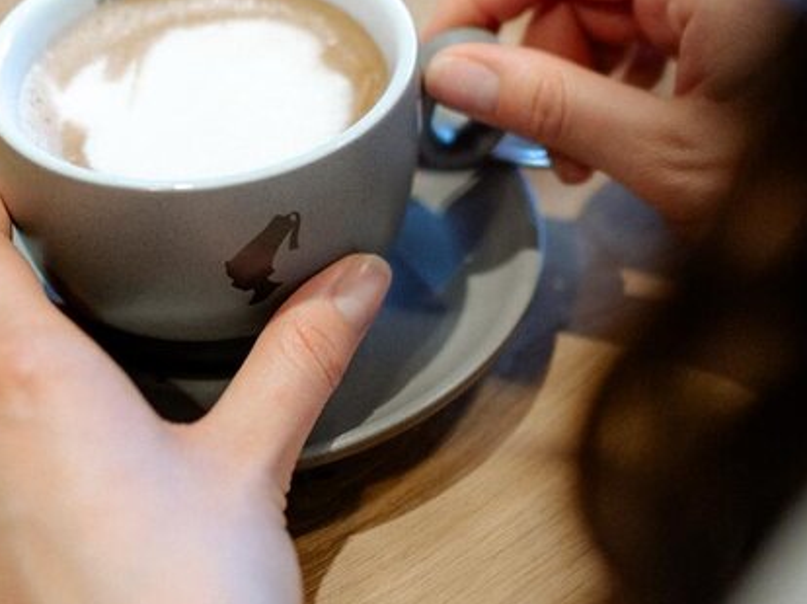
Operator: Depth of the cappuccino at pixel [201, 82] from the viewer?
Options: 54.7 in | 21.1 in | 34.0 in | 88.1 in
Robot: 21.1 in
